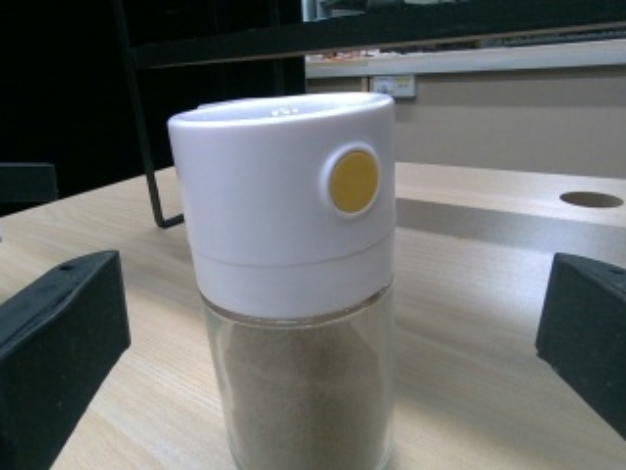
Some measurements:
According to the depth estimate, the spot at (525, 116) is 1548mm from the camera.
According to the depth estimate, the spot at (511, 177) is 531mm from the camera.
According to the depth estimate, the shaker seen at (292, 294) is 99mm from the camera.
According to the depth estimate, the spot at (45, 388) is 64mm from the camera.
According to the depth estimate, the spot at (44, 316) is 65mm from the camera.
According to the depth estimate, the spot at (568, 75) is 1437mm from the camera.
